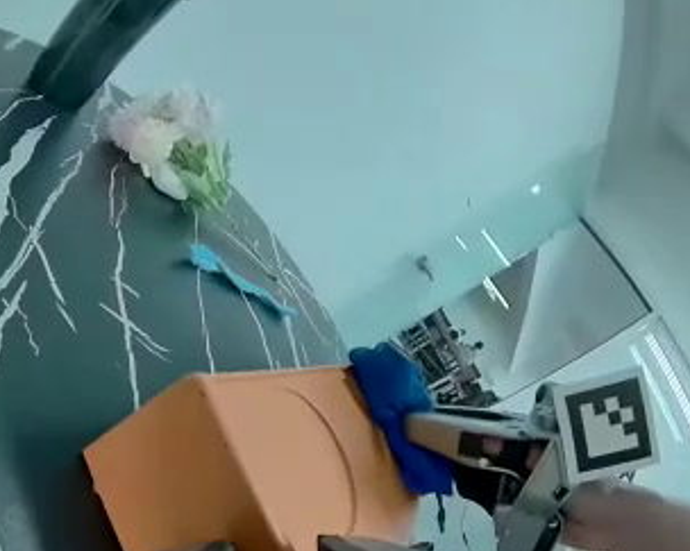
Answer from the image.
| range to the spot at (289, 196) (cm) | 140.0 |
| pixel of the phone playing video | Not visible. |
